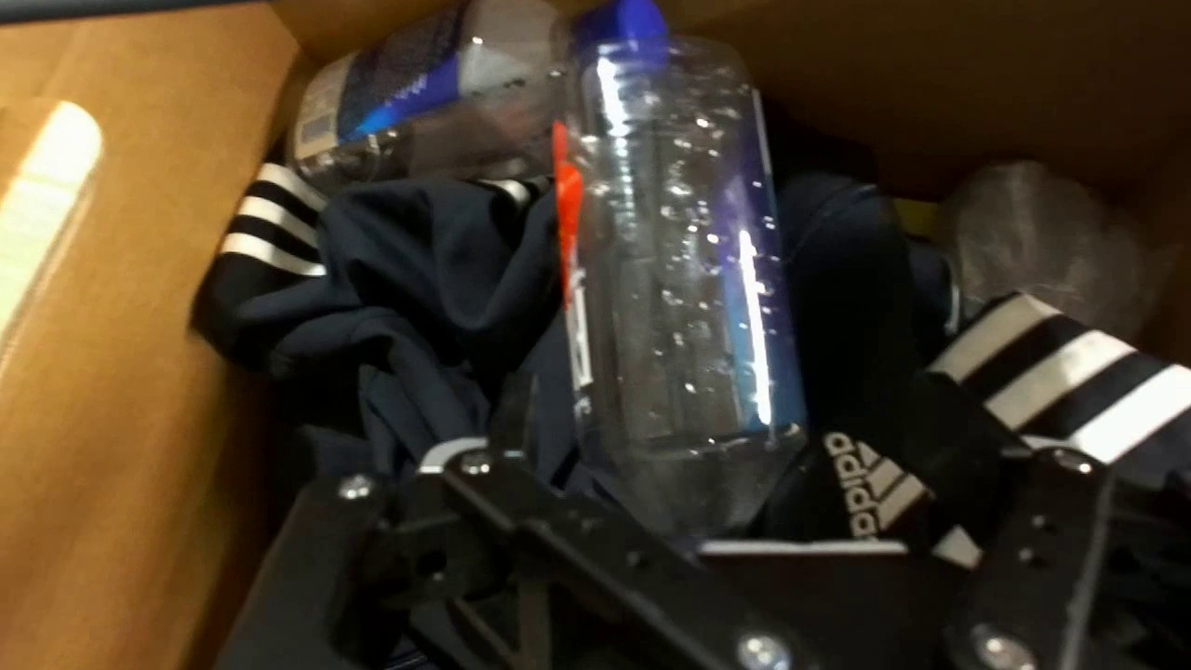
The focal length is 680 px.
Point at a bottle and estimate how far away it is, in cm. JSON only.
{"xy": [680, 328], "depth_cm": 19.1}
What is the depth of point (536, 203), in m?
0.263
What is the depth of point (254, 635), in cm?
8.0
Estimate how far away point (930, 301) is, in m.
0.230
